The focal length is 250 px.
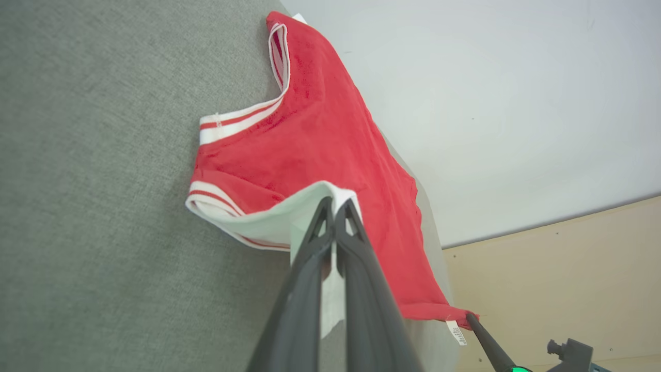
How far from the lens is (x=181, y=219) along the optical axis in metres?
0.166

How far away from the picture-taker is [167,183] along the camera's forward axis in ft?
0.541

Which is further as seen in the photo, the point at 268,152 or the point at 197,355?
the point at 268,152

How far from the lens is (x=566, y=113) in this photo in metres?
0.722

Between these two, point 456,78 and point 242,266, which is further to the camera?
point 456,78

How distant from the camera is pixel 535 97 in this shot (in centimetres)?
68.5

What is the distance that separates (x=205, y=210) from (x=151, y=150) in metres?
0.052

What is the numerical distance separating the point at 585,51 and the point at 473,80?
0.873 ft

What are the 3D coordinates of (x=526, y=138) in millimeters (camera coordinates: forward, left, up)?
(792, -631, 192)

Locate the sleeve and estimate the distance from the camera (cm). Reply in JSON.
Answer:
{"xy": [219, 196], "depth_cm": 18.2}

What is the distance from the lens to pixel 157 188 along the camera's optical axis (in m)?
0.159

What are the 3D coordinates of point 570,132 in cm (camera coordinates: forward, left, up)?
(77.4, -77.1, 21.0)

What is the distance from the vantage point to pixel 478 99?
69.6cm

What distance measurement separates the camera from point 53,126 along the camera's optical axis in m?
0.124

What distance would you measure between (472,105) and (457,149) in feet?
0.534

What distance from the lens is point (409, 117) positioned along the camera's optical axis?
29.28 inches

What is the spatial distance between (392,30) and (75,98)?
0.609m
